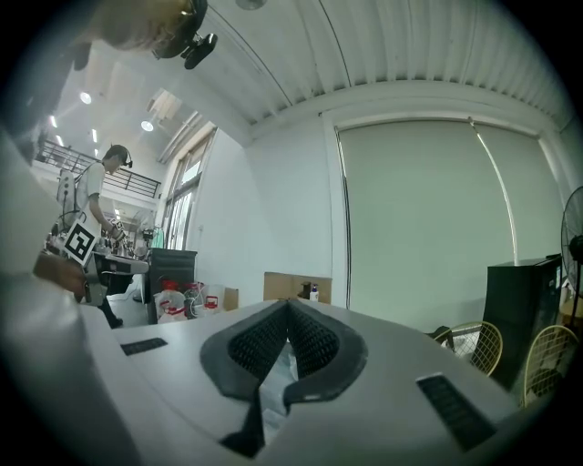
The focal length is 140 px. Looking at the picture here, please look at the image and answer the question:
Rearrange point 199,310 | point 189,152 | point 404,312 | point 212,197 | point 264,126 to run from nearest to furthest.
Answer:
point 404,312, point 199,310, point 264,126, point 212,197, point 189,152

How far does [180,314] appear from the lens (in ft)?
2.558

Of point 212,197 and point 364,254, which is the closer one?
point 364,254

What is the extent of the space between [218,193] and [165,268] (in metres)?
1.247

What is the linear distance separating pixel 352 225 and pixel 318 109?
1.346 meters

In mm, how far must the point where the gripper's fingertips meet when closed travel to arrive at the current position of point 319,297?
982

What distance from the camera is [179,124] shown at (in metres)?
3.076

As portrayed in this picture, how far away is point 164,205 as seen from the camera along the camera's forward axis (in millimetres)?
3990

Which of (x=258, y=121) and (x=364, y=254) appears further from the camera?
(x=258, y=121)

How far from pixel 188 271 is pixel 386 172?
87.80 inches

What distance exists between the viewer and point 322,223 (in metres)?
1.088

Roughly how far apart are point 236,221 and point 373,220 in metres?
1.427

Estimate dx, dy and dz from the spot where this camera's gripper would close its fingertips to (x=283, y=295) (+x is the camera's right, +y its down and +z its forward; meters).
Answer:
(-0.038, 0.498, 0.987)

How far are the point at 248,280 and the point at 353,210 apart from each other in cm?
121.4

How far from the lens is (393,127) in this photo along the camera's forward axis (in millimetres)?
1046

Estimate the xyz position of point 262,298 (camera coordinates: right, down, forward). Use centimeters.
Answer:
(-24.7, 64.1, 120.6)

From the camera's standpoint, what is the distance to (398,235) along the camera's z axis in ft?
3.053

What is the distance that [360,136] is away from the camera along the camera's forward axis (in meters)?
1.213

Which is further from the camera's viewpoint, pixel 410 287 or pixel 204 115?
pixel 204 115

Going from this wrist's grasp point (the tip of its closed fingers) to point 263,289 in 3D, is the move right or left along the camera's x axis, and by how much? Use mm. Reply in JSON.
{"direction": "left", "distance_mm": 229}

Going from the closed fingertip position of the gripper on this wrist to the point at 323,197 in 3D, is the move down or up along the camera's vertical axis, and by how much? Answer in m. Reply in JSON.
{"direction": "up", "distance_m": 0.333}

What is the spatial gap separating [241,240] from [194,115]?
14.683 ft

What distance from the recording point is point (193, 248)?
197.4 centimetres

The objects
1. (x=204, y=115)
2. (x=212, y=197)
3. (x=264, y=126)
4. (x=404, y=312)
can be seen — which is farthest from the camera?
(x=212, y=197)

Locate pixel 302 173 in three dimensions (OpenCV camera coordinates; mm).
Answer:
(132, -545, 1259)

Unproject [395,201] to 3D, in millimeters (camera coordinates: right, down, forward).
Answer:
(899, -240, 978)

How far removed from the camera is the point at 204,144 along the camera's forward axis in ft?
11.354
